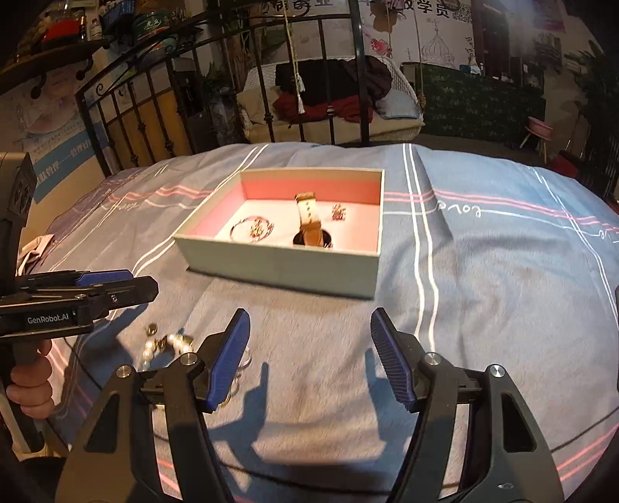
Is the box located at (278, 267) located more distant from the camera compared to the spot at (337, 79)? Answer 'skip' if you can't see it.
no
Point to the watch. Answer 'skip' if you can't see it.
(309, 226)
